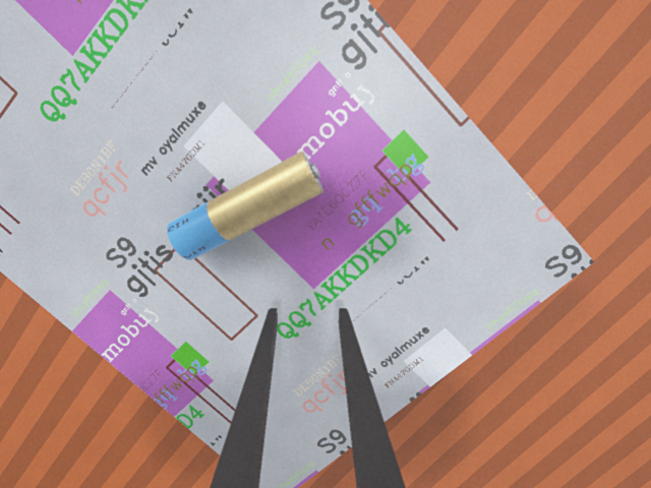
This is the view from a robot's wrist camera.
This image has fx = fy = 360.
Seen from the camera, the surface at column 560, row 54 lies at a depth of 14 centimeters.
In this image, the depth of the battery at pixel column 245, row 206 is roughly 11 centimeters.
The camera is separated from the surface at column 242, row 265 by 13 centimeters.
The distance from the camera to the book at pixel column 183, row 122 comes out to 12 centimeters.
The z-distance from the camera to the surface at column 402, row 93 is 11 centimeters.
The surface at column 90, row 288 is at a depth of 13 centimeters.
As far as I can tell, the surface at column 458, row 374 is 17 centimeters from the camera.
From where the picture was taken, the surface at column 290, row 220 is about 12 centimeters away.
